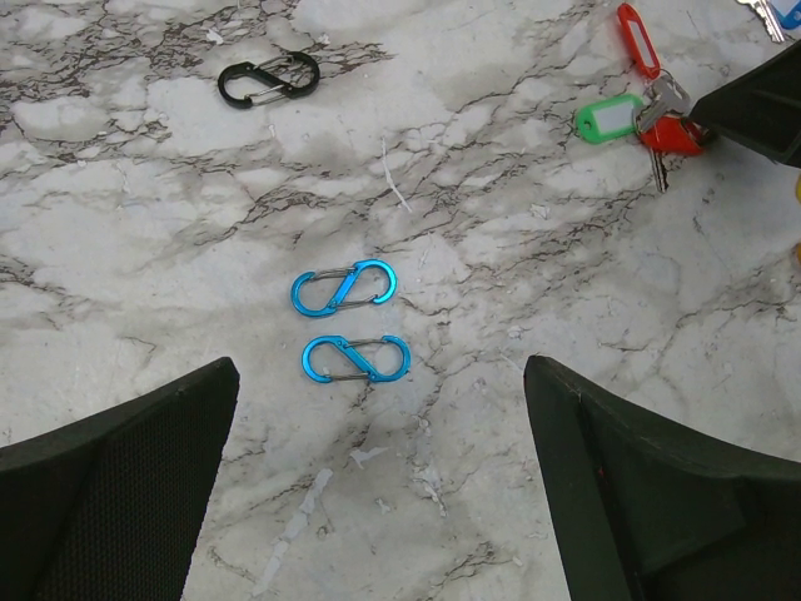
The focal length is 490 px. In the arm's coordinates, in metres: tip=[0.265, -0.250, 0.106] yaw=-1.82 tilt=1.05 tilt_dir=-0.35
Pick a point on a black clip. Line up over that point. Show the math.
Black clip: pixel (295, 61)
Spot straight below the gripper: (355, 376)
Gap right in the picture ≈ -0.034 m
Gap up in the picture ≈ 0.163 m
Picture right, in the arm's axes = (cos(yaw), sin(yaw)) = (cos(-1.82), sin(-1.82)) = (-0.247, -0.969)
Picture up, in the arm's axes = (-sin(yaw), cos(yaw)) = (0.969, -0.247)
Move = gap right × picture right + gap up × picture up = -0.034 × (-0.247, -0.969) + 0.163 × (0.969, -0.247) = (0.166, -0.007) m
New position = tip + move = (0.265, -0.250) + (0.166, -0.007) = (0.431, -0.257) m
Distance to move = √(0.166² + (-0.007)²) = 0.166 m
Lined up to begin with (within 0.02 m)? 0.166 ≥ 0.02, so no
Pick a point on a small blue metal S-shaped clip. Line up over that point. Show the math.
Small blue metal S-shaped clip: pixel (352, 274)
Spot straight below the gripper: (355, 376)
Gap right in the picture ≈ -0.002 m
Gap up in the picture ≈ 0.049 m
Picture right, in the arm's axes = (cos(yaw), sin(yaw)) = (cos(-1.82), sin(-1.82)) = (-0.247, -0.969)
Picture up, in the arm's axes = (-sin(yaw), cos(yaw)) = (0.969, -0.247)
Move = gap right × picture right + gap up × picture up = -0.002 × (-0.247, -0.969) + 0.049 × (0.969, -0.247) = (0.048, -0.010) m
New position = tip + move = (0.265, -0.250) + (0.048, -0.010) = (0.313, -0.260) m
Distance to move = √(0.048² + (-0.010)²) = 0.049 m
Lined up to begin with (within 0.02 m)? 0.049 ≥ 0.02, so no
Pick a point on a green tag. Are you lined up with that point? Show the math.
Green tag: pixel (602, 122)
Spot straight below the gripper: (355, 376)
Gap right in the picture ≈ 0.139 m
Gap up in the picture ≈ 0.145 m
Picture right, in the arm's axes = (cos(yaw), sin(yaw)) = (cos(-1.82), sin(-1.82)) = (-0.247, -0.969)
Picture up, in the arm's axes = (-sin(yaw), cos(yaw)) = (0.969, -0.247)
Move = gap right × picture right + gap up × picture up = 0.139 × (-0.247, -0.969) + 0.145 × (0.969, -0.247) = (0.106, -0.171) m
New position = tip + move = (0.265, -0.250) + (0.106, -0.171) = (0.371, -0.421) m
Distance to move = √(0.106² + (-0.171)²) = 0.201 m
Lined up (within 0.02 m)? 0.201 ≥ 0.02, so no
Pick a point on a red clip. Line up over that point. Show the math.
Red clip: pixel (673, 137)
Spot straight below the gripper: (355, 376)
Gap right in the picture ≈ 0.183 m
Gap up in the picture ≈ 0.138 m
Picture right, in the arm's axes = (cos(yaw), sin(yaw)) = (cos(-1.82), sin(-1.82)) = (-0.247, -0.969)
Picture up, in the arm's axes = (-sin(yaw), cos(yaw)) = (0.969, -0.247)
Move = gap right × picture right + gap up × picture up = 0.183 × (-0.247, -0.969) + 0.138 × (0.969, -0.247) = (0.089, -0.211) m
New position = tip + move = (0.265, -0.250) + (0.089, -0.211) = (0.354, -0.461) m
Distance to move = √(0.089² + (-0.211)²) = 0.229 m
Lined up to begin with (within 0.02 m)? 0.229 ≥ 0.02, so no
